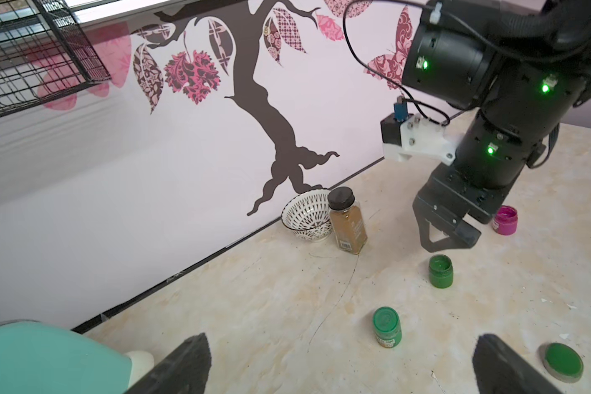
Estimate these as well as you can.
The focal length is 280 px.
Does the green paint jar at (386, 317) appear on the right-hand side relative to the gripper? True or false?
True.
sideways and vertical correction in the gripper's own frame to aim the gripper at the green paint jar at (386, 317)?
Right: 6.0 cm; down: 19.6 cm.
